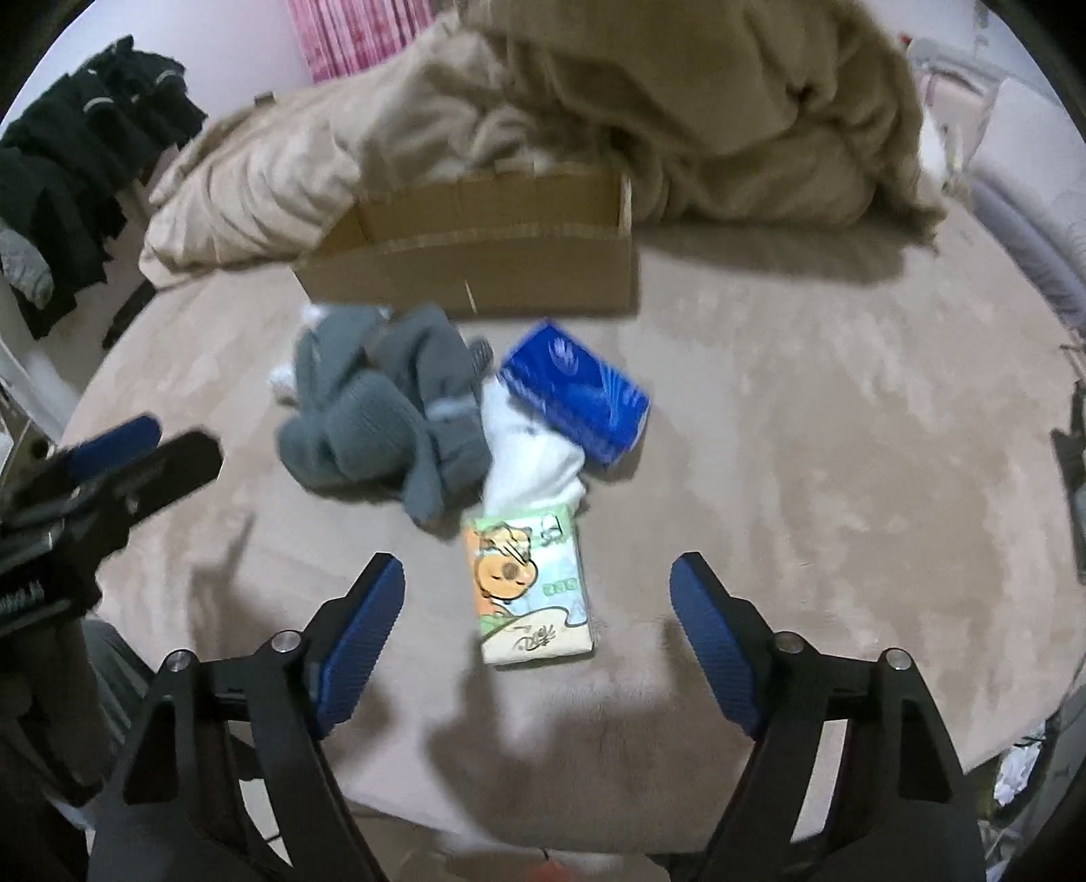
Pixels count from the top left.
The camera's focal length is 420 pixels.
Find the open cardboard box and give the pixel.
column 476, row 265
